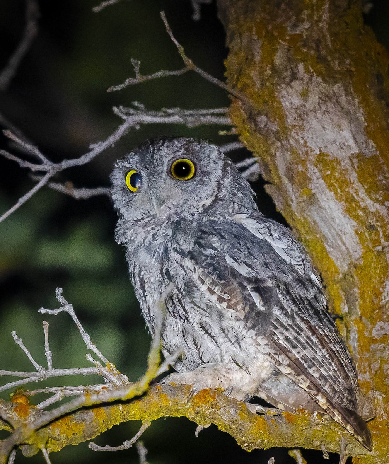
Query: The gray owl at x=229, y=283 width in inches? Digits only.
Result: 3.7
Query: If you measured the gray owl at x=229, y=283 with a tape, what would you get along its longest side in inches? Digits only.
Result: 8.3
